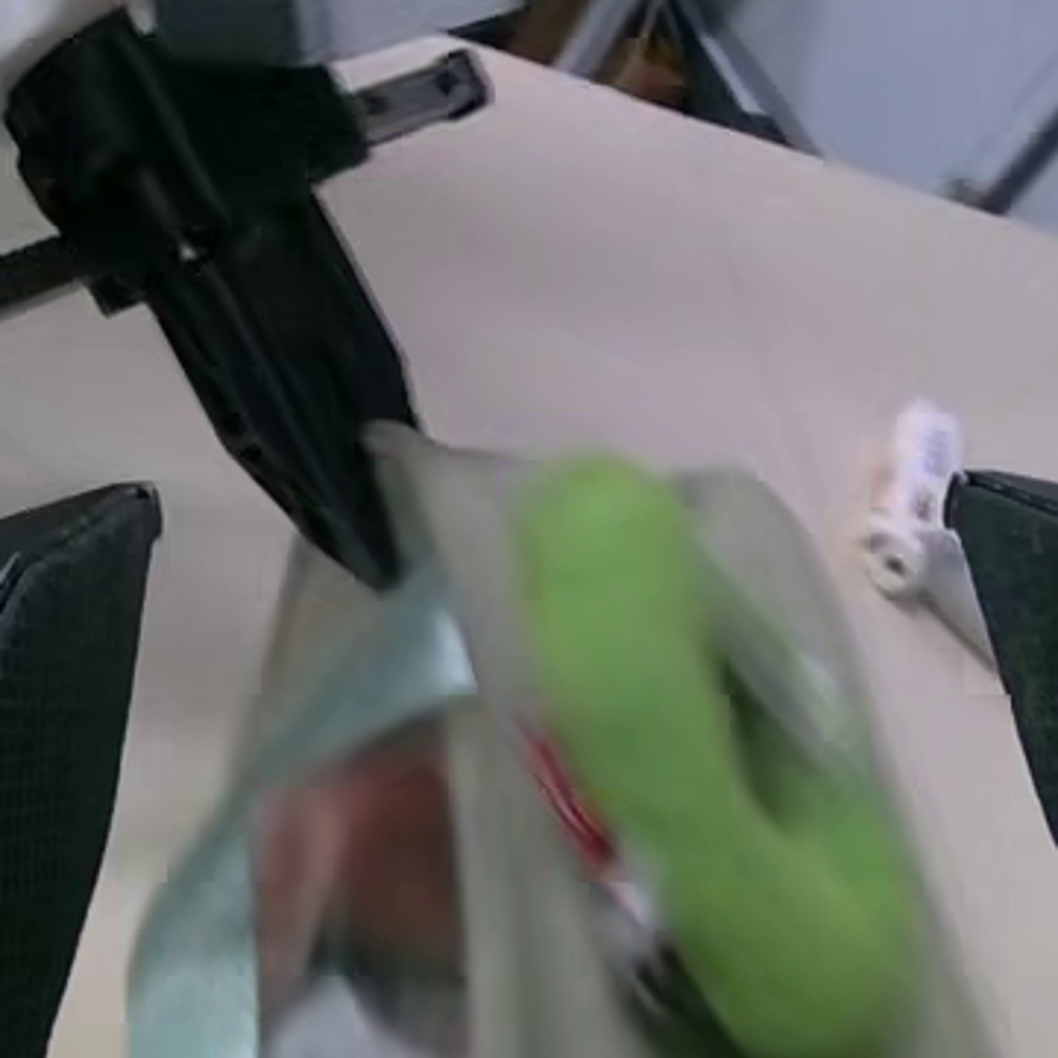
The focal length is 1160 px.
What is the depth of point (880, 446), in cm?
51.5
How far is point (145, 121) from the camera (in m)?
0.186
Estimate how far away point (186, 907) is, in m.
0.224
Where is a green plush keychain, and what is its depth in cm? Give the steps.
Pixel: (772, 863)
Edge pixels: (544, 475), (881, 1052)
Span in pixels = √((881 − 544)² + (1052 − 475)²) = 668 px
Physical span ≈ 8.2 cm
Depth = focal length × physical span / span in pixels = 1160 × 8.2 / 668 = 14.2 cm
